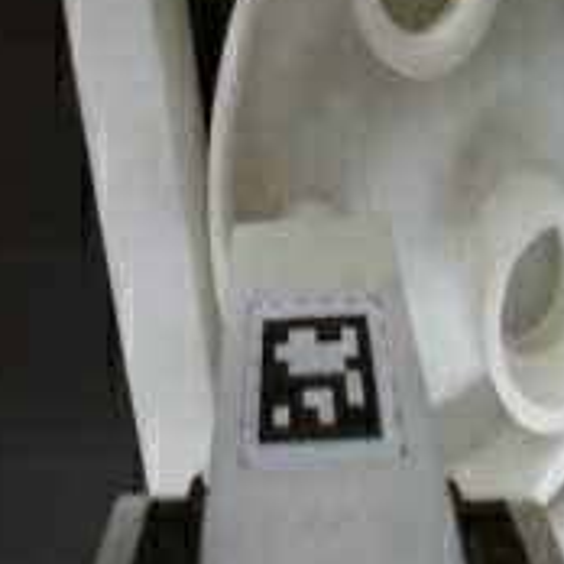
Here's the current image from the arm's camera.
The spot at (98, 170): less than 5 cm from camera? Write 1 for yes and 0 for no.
0
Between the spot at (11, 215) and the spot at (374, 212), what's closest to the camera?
The spot at (374, 212)
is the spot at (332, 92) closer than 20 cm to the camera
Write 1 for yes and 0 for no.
1
